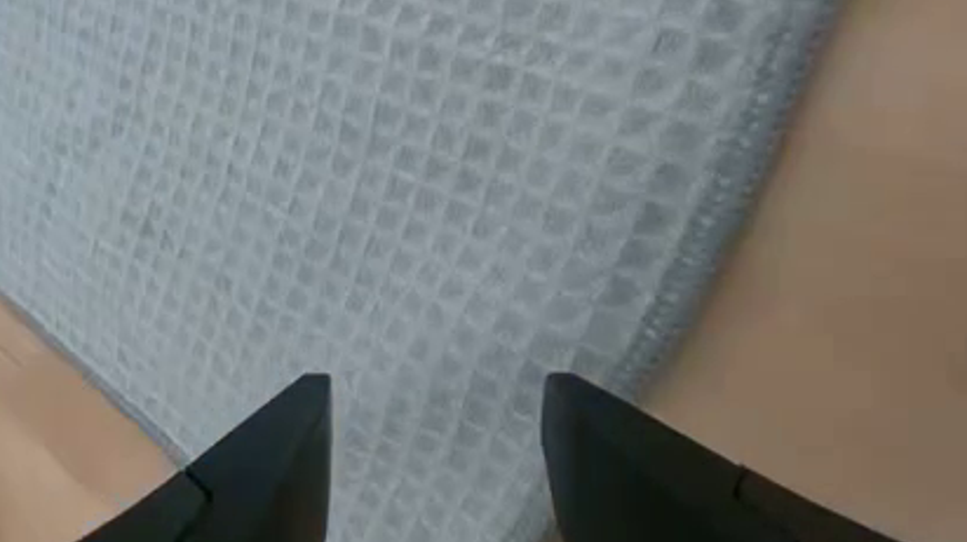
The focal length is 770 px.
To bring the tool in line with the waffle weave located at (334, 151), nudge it left.
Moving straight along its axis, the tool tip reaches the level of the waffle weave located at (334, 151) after 7.4 centimeters.
